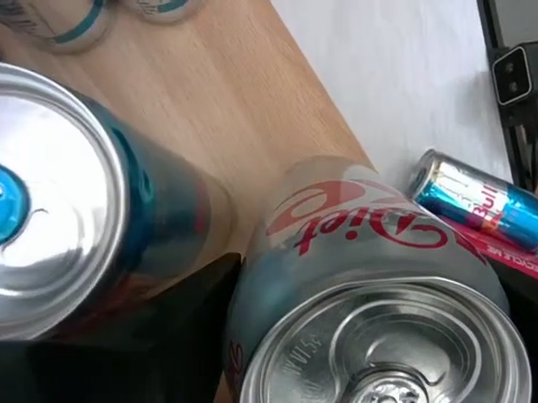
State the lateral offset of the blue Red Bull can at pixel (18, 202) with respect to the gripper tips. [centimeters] 6.2 centimeters to the left
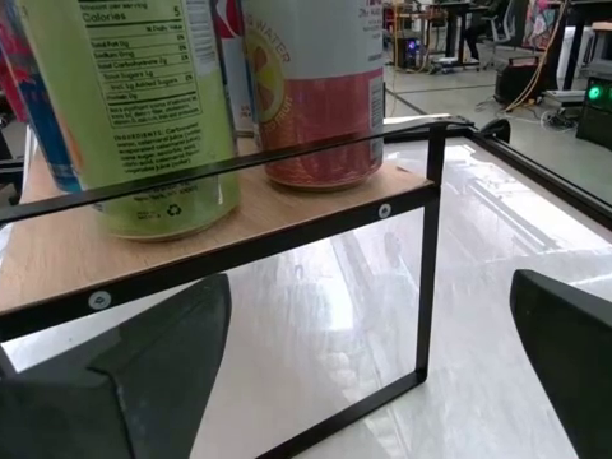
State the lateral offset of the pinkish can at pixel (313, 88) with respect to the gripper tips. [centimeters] 1.9 centimeters to the left
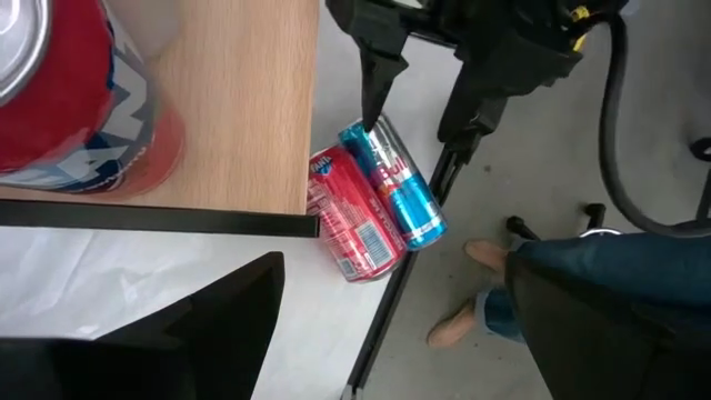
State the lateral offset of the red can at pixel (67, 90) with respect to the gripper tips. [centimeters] 8.0 centimeters to the left
